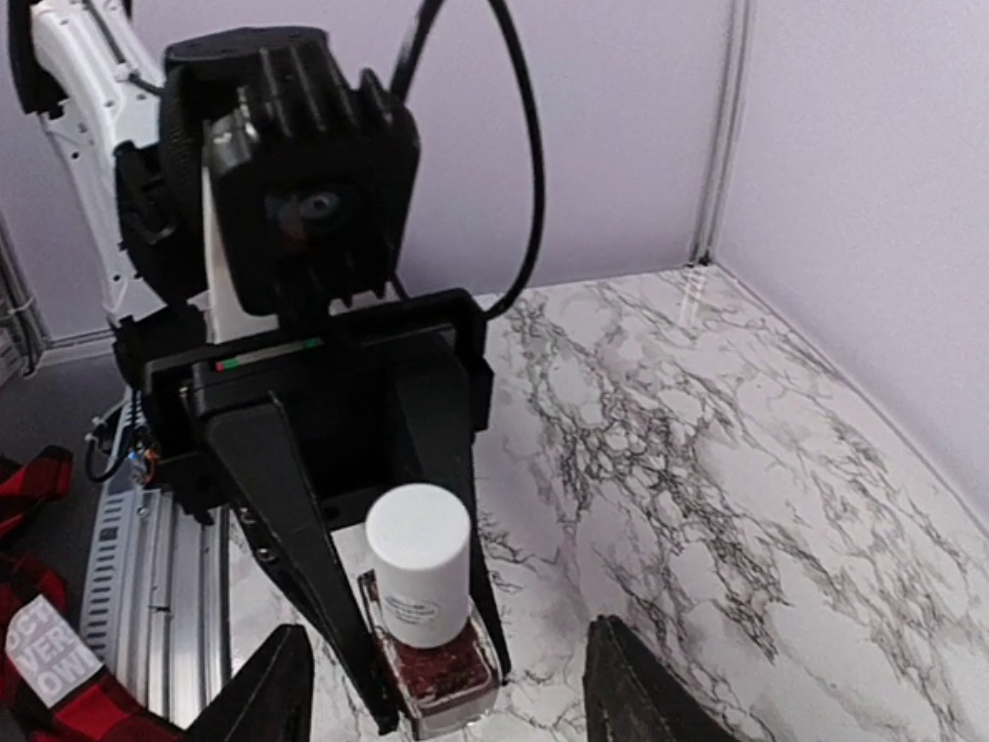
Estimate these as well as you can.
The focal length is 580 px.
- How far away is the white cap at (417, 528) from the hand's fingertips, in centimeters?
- Around 3.0 centimeters, I'd say.
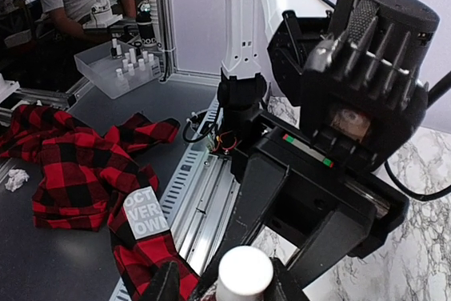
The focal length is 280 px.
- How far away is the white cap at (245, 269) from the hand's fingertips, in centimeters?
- Around 2.8 centimeters, I'd say.
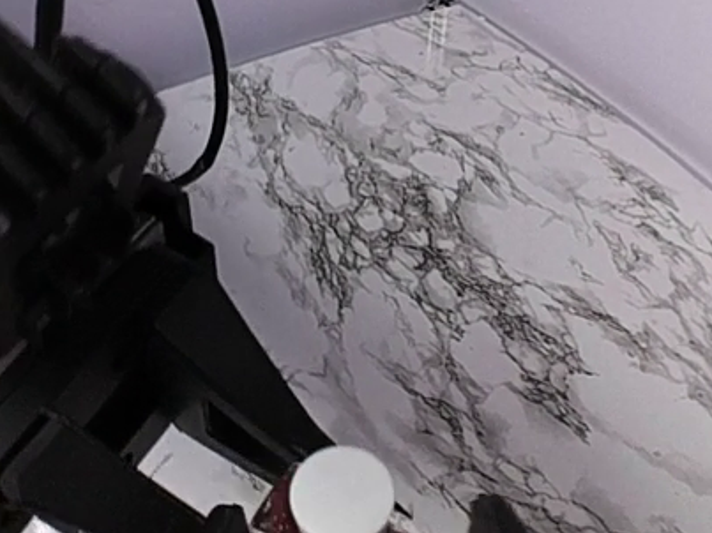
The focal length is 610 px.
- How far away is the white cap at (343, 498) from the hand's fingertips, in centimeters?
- Around 1.5 centimeters, I'd say.
